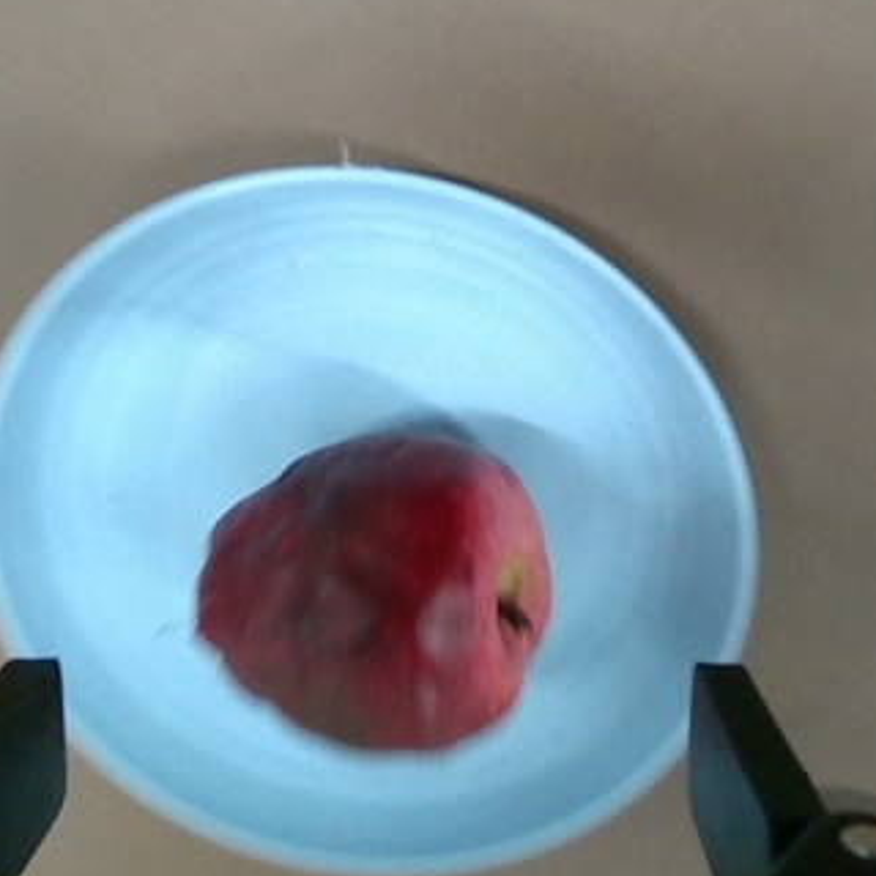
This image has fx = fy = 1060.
Operator: Determine the physical width of the apple.
Robot: 7.7 centimeters
Operator: distance from the apple at [373, 589] to the blue plate at [351, 340]?
Robot: 7.8 centimeters
Operator: depth of the blue plate
Robot: 27.6 centimeters
